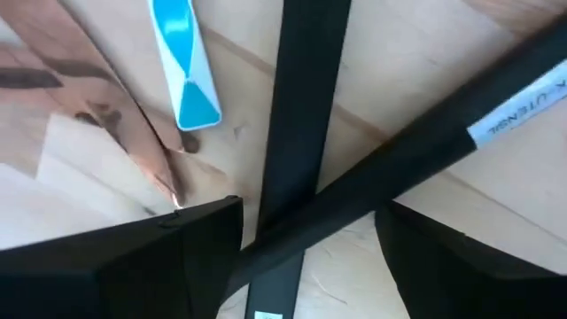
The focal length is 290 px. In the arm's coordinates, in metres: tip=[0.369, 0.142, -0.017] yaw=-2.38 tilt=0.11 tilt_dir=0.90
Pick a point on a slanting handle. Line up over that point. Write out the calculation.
Slanting handle: at (265, 252)
Spot straight below the gripper: (313, 209)
Error right in the picture ≈ -0.017 m
Error up in the picture ≈ -0.010 m
Picture right, in the arm's axes = (cos(yaw), sin(yaw)) = (cos(-2.38), sin(-2.38)) = (-0.724, -0.690)
Picture up, in the arm's axes = (-sin(yaw), cos(yaw)) = (0.690, -0.724)
Move = error right × picture right + error up × picture up = -0.017 × (-0.724, -0.690) + (-0.010) × (0.690, -0.724) = (0.005, 0.019) m
Goal = tip + move = (0.369, 0.142) + (0.005, 0.019) = (0.374, 0.161) m
Length of the move = √(0.005² + 0.019²) = 0.01965 m
Lined up before moving (within 0.02 m)? 0.01965 < 0.02, so yes
